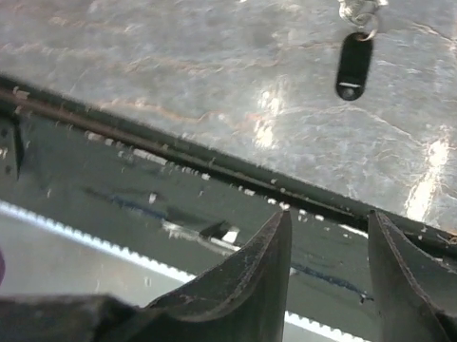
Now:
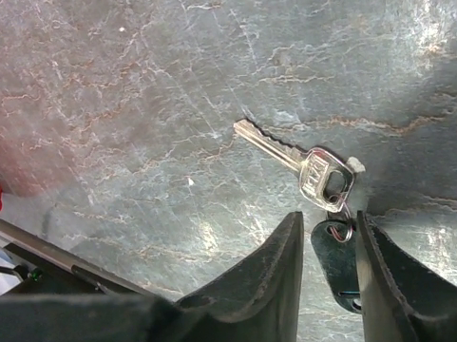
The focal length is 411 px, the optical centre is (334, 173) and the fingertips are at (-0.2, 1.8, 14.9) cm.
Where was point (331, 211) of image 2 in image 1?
[358, 27]
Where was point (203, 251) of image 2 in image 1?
[218, 60]
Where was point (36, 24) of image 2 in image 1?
out of view
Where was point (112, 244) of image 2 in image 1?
[89, 56]
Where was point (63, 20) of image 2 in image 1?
out of view
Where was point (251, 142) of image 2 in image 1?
out of view
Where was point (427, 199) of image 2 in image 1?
[413, 24]
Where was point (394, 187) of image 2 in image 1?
[399, 16]
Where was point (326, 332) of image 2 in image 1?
[304, 126]
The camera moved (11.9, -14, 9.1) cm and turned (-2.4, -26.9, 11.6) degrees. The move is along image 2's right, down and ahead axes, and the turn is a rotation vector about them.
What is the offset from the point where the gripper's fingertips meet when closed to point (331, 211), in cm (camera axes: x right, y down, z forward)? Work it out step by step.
Match in image 1: (358, 27)
Lens distortion: small
Without the rotation = (358, 27) rotated by (2.4, 26.9, -11.6) degrees = (535, -38)
Disparity in y = -38 - 211 = -249 px
Pixels from centre = -38 - 173 = -211 px
Depth = (focal length * move down - pixels from centre * move ahead) / disparity = (411 * (-14) - (-211) * 9.1) / (-249) = (-5754 - (-1920.1)) / (-249) = -3833.9 / (-249) = 15.4 cm
Right of the camera = (x - centre x) * depth / focal length = (331 - 334) * 15.4 / 411 = -0.1 cm
Down from the camera = (y - centre y) * depth / focal length = (211 - 173) * 15.4 / 411 = 1.4 cm
Offset = (right, down, depth) - fingertips = (-0.1, 1.4, 15.4) - (-0.2, 1.8, 14.9) = (0.1, -0.4, 0.5) cm
Between the fingers? maybe
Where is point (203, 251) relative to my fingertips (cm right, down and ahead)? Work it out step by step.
Match in image 1: (218, 60)
Lens distortion: small
Without the rotation = (218, 60) rotated by (2.4, 26.9, -11.6) degrees = (392, 51)
Disparity in y = 51 - 251 = -200 px
Pixels from centre = 51 - 173 = -122 px
Depth = (focal length * move down - pixels from centre * move ahead) / disparity = (411 * (-14) - (-122) * 9.1) / (-200) = (-5754 - (-1110.2)) / (-200) = -4643.8 / (-200) = 23.2 cm
Right of the camera = (x - centre x) * depth / focal length = (203 - 334) * 23.2 / 411 = -7.4 cm
Down from the camera = (y - centre y) * depth / focal length = (251 - 173) * 23.2 / 411 = 4.4 cm
Offset = (right, down, depth) - fingertips = (-7.4, 4.4, 23.2) - (-0.2, 1.8, 14.9) = (-7.2, 2.6, 8.3) cm
Between the fingers? no
